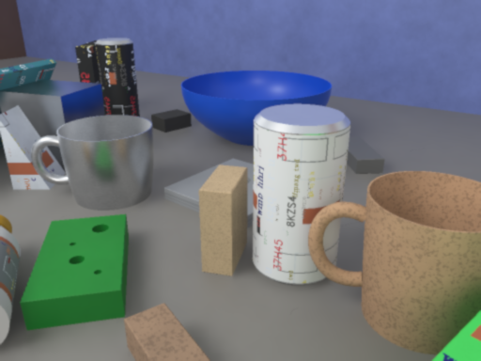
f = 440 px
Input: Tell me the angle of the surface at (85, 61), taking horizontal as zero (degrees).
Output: 90 degrees.
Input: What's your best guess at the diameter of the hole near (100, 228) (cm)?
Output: 1.3 cm.
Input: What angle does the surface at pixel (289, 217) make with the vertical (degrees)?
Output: 0 degrees.
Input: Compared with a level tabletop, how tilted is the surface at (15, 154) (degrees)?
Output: 90 degrees.
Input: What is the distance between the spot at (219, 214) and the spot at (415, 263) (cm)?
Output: 13.6 cm.
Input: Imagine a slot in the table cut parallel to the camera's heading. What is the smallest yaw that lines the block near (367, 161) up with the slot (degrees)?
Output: 6 degrees.
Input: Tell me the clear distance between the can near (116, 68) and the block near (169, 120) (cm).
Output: 1.8 cm.
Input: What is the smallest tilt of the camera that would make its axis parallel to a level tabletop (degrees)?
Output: 23 degrees.
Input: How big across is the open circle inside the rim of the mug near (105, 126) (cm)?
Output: 9.0 cm.
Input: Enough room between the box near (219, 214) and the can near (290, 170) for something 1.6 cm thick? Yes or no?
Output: No.
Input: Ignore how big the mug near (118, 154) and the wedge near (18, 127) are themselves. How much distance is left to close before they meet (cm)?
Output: 1.9 cm.
